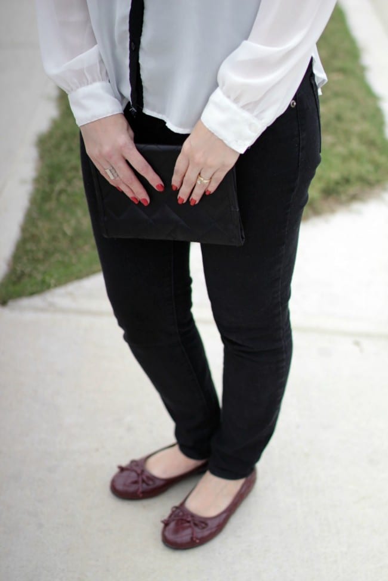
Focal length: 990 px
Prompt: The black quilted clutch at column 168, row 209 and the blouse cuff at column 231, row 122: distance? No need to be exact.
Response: Around 0.2 meters

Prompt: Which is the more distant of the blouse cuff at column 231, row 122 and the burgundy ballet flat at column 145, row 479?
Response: The burgundy ballet flat

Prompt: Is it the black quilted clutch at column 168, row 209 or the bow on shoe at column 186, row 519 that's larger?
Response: The black quilted clutch

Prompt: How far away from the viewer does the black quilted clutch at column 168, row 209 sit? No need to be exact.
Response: Around 1.6 meters

